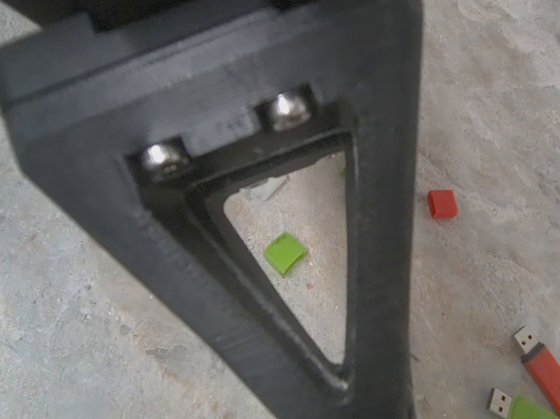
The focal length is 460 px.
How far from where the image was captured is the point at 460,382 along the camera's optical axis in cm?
25.2

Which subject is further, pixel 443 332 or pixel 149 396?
pixel 443 332

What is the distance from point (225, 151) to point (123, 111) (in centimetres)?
1.5

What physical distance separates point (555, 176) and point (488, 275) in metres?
0.104

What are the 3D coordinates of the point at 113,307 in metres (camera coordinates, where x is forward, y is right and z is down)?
(0.254, -0.082, 0.047)

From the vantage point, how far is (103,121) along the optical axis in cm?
7.0

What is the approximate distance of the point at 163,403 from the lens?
0.238 meters

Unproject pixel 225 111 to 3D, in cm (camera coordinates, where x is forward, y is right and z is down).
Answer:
(6.9, -0.7, -1.3)

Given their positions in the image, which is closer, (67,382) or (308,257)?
(67,382)

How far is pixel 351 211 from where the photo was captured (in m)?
0.076

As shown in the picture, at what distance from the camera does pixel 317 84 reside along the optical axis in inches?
2.59

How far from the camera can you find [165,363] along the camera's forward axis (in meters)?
0.245

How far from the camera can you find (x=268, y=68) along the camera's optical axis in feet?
0.212

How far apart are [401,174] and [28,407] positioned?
227 millimetres

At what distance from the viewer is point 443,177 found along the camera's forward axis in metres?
0.309

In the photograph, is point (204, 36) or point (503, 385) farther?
point (503, 385)

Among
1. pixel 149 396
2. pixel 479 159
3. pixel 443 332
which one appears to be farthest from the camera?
pixel 479 159

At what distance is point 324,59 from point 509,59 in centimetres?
37.1

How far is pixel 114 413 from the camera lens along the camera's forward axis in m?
0.235

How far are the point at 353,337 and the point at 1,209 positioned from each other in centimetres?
24.9

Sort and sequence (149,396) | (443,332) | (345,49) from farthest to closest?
(443,332), (149,396), (345,49)

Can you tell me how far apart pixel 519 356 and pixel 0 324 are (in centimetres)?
28.0

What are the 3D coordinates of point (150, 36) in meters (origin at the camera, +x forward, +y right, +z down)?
(0.067, -0.017, -0.023)
